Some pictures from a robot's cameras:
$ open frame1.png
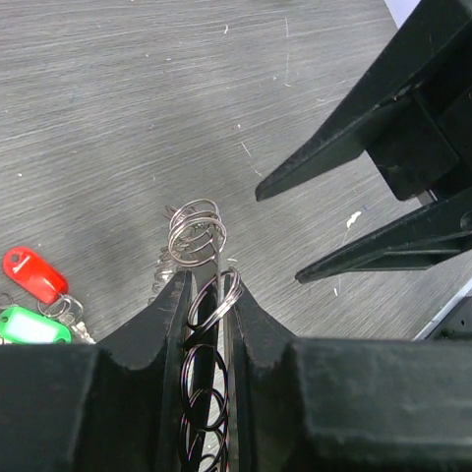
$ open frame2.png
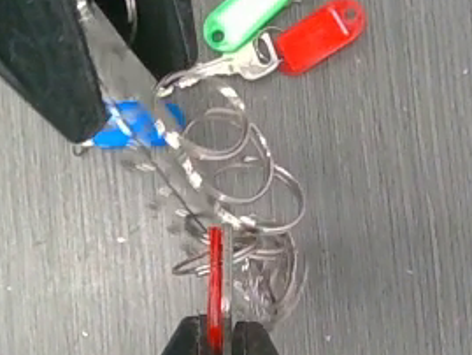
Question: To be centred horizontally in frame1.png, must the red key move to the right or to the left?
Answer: Right.

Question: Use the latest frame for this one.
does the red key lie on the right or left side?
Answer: Right.

